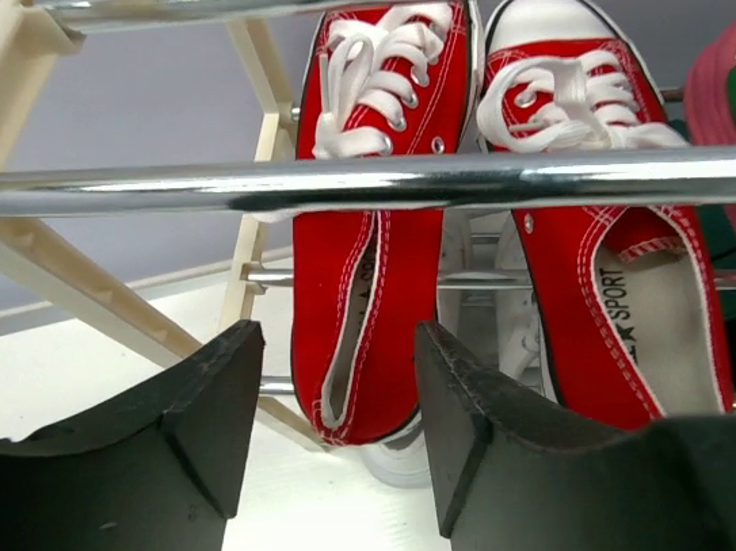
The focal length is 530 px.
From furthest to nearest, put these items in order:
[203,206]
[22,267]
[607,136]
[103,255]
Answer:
[103,255], [607,136], [22,267], [203,206]

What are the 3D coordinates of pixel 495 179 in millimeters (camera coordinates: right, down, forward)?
(22, -17, 92)

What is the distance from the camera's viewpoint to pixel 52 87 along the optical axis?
1.014ft

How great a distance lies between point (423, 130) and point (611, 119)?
0.240ft

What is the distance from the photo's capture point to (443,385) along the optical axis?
9.8 cm

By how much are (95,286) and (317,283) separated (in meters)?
0.08

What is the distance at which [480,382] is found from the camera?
0.310ft

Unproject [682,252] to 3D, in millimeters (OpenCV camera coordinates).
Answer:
(129, -9, 218)

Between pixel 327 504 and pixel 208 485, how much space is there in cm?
33.0

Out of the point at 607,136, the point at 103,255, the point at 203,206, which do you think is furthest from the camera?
the point at 103,255

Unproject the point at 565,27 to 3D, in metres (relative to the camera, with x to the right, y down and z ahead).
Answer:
(0.096, -0.120, 0.256)

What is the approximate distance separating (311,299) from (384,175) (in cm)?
11.6

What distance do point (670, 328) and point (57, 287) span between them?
0.22 metres

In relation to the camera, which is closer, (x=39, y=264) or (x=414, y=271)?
(x=39, y=264)

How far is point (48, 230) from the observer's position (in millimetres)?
140

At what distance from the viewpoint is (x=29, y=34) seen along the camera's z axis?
0.13 metres

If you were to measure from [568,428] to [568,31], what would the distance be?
239 mm

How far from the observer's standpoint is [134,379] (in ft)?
1.53

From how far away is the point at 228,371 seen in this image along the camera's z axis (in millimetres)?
110

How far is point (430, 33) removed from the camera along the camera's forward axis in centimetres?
22.7

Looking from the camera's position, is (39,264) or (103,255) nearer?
(39,264)

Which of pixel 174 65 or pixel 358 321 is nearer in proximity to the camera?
pixel 358 321

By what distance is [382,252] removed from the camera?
0.19 metres
